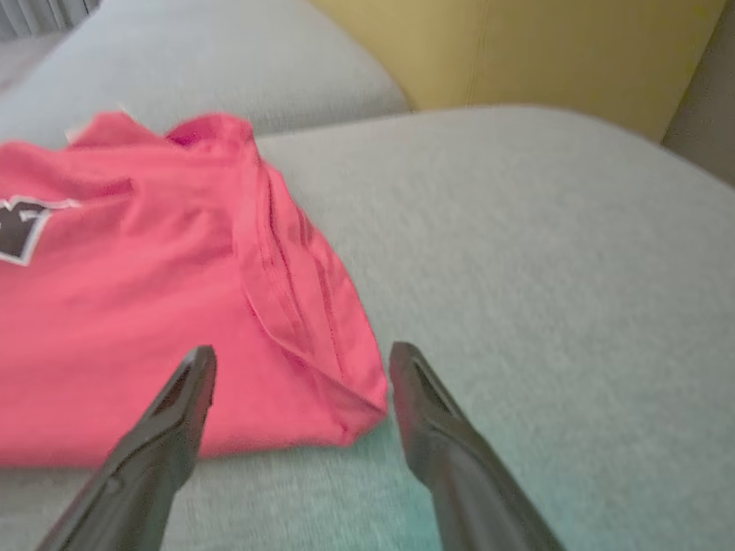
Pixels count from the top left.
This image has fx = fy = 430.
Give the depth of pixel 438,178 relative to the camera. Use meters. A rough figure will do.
0.28 m
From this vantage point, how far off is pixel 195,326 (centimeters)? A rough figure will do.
16 cm
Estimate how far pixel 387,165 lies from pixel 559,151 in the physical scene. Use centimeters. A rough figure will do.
12 cm
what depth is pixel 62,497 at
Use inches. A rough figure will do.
5 in
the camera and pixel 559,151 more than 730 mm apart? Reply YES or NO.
NO
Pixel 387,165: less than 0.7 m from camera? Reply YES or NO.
YES
